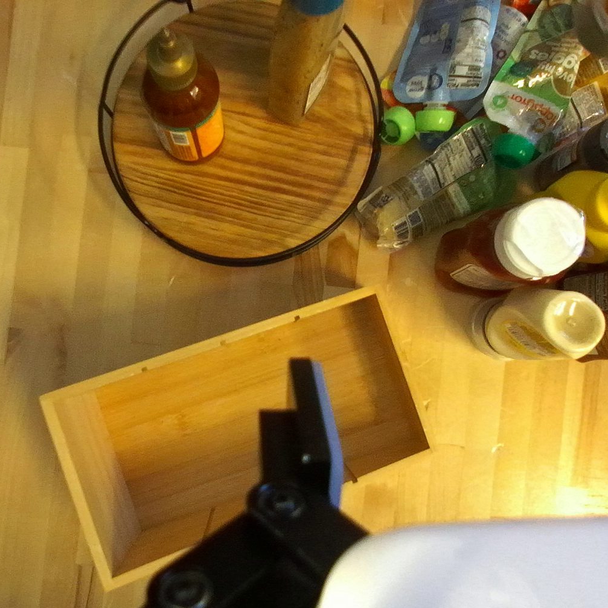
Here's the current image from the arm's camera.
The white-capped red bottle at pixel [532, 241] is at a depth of 0.422 m.
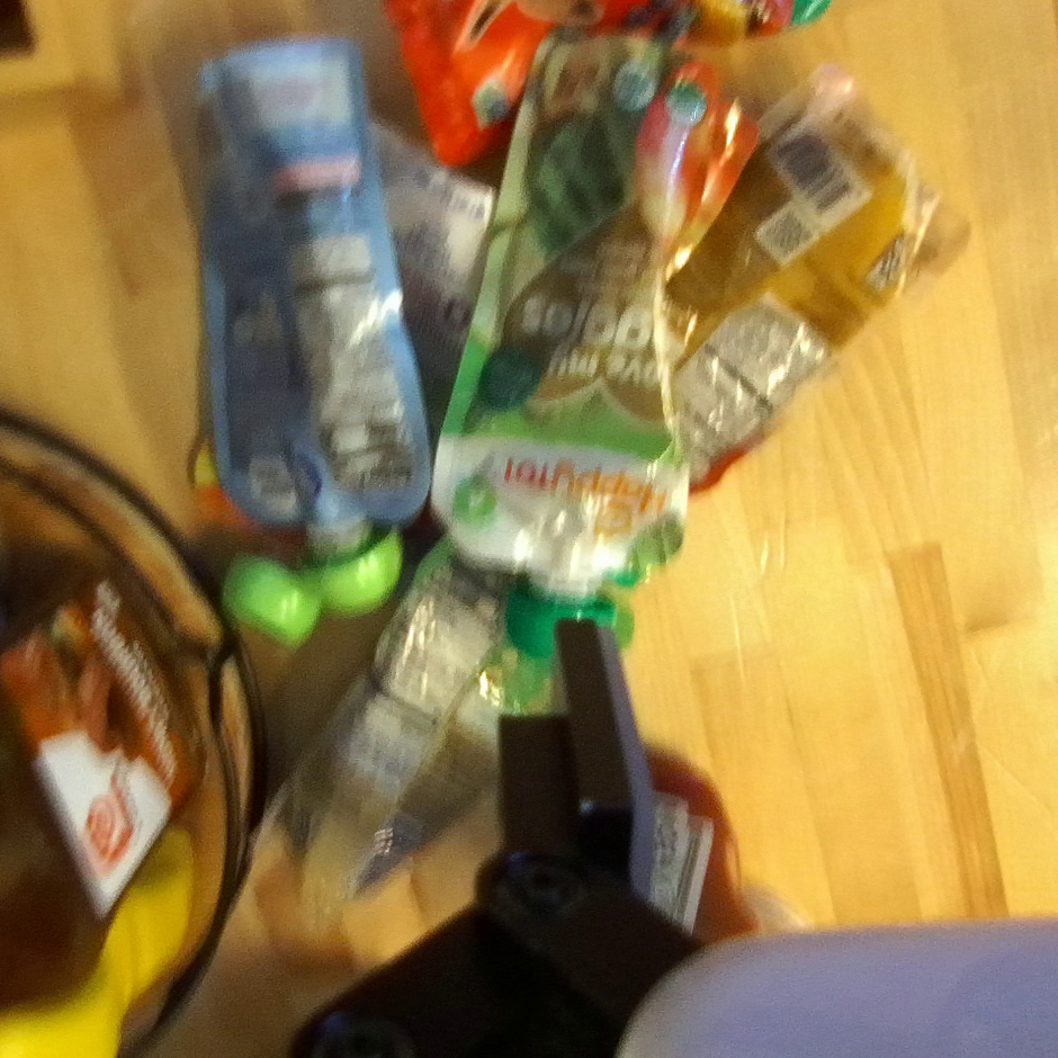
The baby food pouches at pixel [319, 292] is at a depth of 0.318 m.
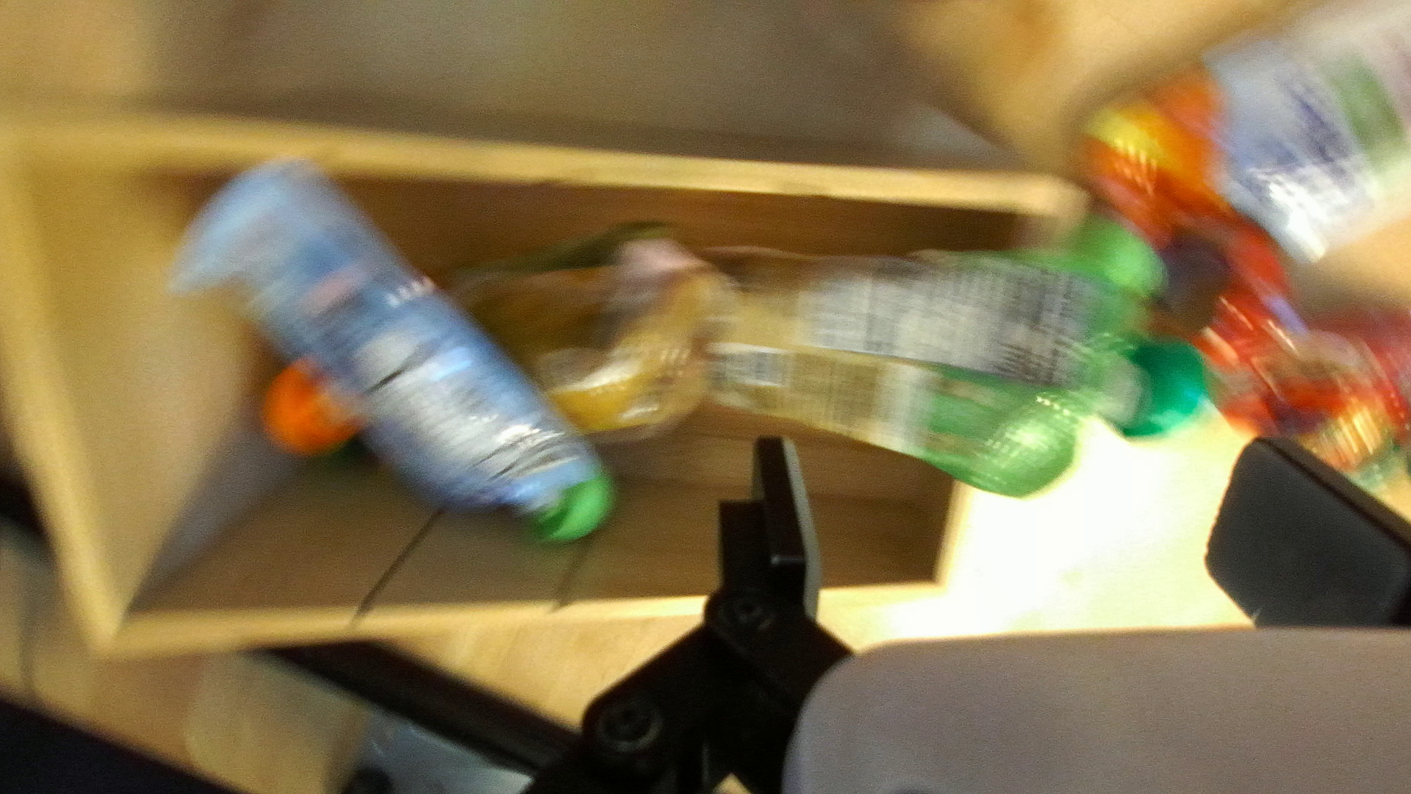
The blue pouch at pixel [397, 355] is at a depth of 0.217 m.
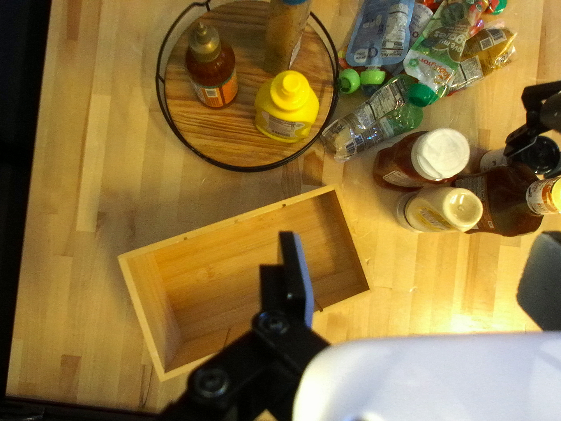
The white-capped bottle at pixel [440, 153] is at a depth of 0.422 m.
